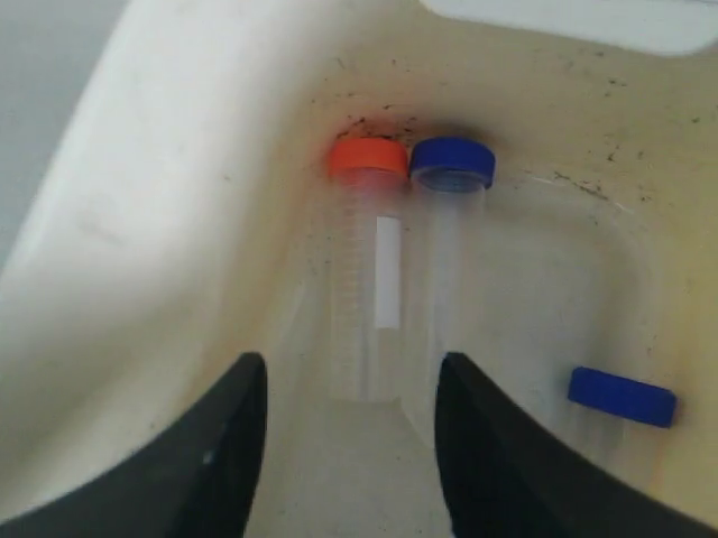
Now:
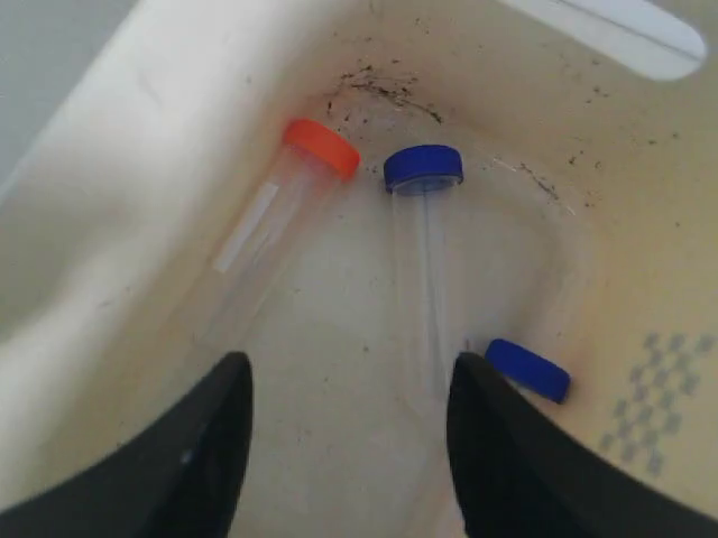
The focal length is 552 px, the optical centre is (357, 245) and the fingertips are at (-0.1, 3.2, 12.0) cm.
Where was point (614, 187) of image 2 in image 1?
[668, 175]
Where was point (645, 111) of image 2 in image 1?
[675, 90]
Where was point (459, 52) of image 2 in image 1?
[448, 81]
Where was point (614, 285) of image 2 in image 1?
[699, 282]
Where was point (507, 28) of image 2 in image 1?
[489, 44]
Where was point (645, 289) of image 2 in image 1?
out of view
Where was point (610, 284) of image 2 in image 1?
[695, 281]
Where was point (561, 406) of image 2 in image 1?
[670, 430]
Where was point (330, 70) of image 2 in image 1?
[321, 135]
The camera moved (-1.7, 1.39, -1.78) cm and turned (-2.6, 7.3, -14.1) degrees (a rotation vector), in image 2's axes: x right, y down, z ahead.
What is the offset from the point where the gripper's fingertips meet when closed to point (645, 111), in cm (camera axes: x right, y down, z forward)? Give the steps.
Same point in image 1: (675, 90)
Lens distortion: small
Corrected for the turn = (675, 90) rotated by (2.6, -7.3, 14.1) degrees = (619, 144)
Disparity in y = 144 - 111 = 33 px
Pixels from centre = 144 - 245 = -101 px
Depth = (focal length × move down - pixels from centre × move ahead) / disparity = (552 × 1.39 - (-101) × (-1.78)) / 33 = (767.28 - 179.78) / 33 = 587.5 / 33 = 17.8 cm
Right of the camera = (x - centre x) × depth / focal length = (645 - 357) × 17.8 / 552 = 9.3 cm
Down from the camera = (y - centre y) × depth / focal length = (111 - 245) × 17.8 / 552 = -4.3 cm
From the fingertips = (right, down, depth) - fingertips = (9.3, -4.3, 17.8) - (-0.1, 3.2, 12.0) = (9.4, -7.5, 5.8) cm
Between the fingers? no
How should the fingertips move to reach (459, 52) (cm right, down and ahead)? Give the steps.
Same point in image 1: (448, 81)
Lens distortion: small
Corrected for the turn = (448, 81) rotated by (2.6, -7.3, 14.1) degrees = (418, 75)
Disparity in x = 418 - 459 = -41 px
Pixels from centre = 418 - 357 = 61 px
Depth = (focal length × move right - pixels from centre × move ahead) / disparity = (552 × (-1.7) - 61 × (-1.78)) / (-41) = (-938.4 - (-108.58)) / (-41) = -829.82 / (-41) = 20.2 cm
Right of the camera = (x - centre x) × depth / focal length = (459 - 357) × 20.2 / 552 = 3.7 cm
Down from the camera = (y - centre y) × depth / focal length = (52 - 245) × 20.2 / 552 = -7.1 cm
From the fingertips = (right, down, depth) - fingertips = (3.7, -7.1, 20.2) - (-0.1, 3.2, 12.0) = (3.8, -10.3, 8.2) cm
Between the fingers? no
